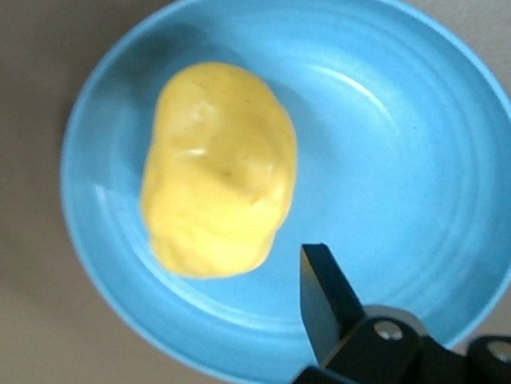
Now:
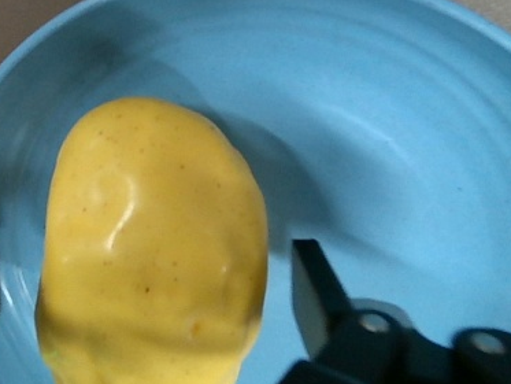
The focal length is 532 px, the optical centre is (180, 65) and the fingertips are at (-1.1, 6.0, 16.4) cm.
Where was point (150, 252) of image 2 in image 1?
[230, 151]
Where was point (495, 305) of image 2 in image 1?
[437, 205]
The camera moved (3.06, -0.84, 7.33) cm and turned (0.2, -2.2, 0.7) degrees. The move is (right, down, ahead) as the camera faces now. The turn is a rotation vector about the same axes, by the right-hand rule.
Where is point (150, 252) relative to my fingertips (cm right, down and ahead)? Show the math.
Match in image 1: (230, 151)
Lens distortion: small
With the camera's turn undone = (230, 151) rotated by (-0.2, 2.2, -0.7) degrees = (252, 153)
Shift in x = 252 − 150 = 102 px
Pixels from centre = 252 − 180 = 72 px
Depth = (focal length × move right − pixels from centre × move ahead) / shift = (532 × 3.06 − 72 × 7.33) / 102 = (1627.92 − 527.76) / 102 = 1100.16 / 102 = 10.8 cm
Right of the camera = (x − centre x) × depth / focal length = (150 − 180) × 10.8 / 532 = -0.6 cm
Down from the camera = (y − centre y) × depth / focal length = (252 − 65) × 10.8 / 532 = 3.8 cm
Offset = (right, down, depth) − fingertips = (-0.6, 3.8, 10.8) − (-1.1, 6.0, 16.4) = (0.5, -2.2, -5.6) cm
Would closing now pinch that exact spot? no
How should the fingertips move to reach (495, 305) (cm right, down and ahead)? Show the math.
Match in image 1: (437, 205)
Lens distortion: small
With the camera's turn undone = (437, 205) rotated by (-0.2, 2.2, -0.7) degrees = (465, 206)
Shift in y = 206 − 305 = -99 px
Pixels from centre = 206 − 65 = 141 px
Depth = (focal length × move down − pixels from centre × move ahead) / shift = (532 × (-0.84) − 141 × 7.33) / (-99) = (-446.88 − 1033.53) / (-99) = -1480.41 / (-99) = 15.0 cm
Right of the camera = (x − centre x) × depth / focal length = (495 − 180) × 15.0 / 532 = 8.9 cm
Down from the camera = (y − centre y) × depth / focal length = (305 − 65) × 15.0 / 532 = 6.8 cm
Offset = (right, down, depth) − fingertips = (8.9, 6.8, 15.0) − (-1.1, 6.0, 16.4) = (10.0, 0.8, -1.4) cm
Would closing now pinch that exact spot? no
